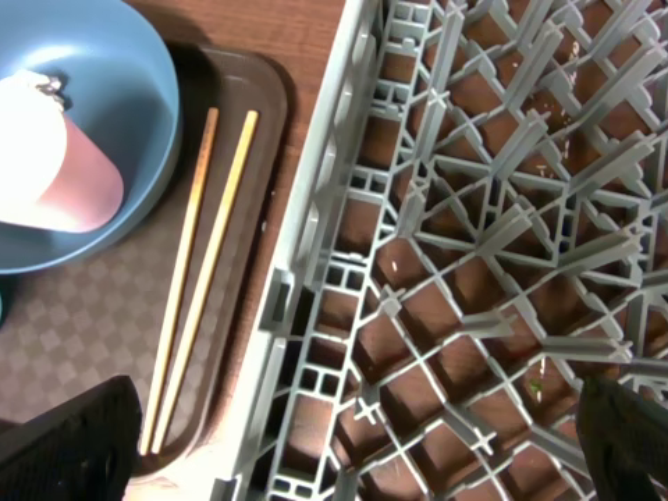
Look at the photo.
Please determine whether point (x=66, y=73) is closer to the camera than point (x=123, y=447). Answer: no
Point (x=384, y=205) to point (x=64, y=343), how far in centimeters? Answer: about 23.7 centimetres
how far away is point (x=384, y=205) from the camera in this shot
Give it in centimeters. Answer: about 29.8 centimetres
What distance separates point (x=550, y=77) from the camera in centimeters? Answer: about 30.5 centimetres
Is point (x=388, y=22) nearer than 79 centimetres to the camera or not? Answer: yes
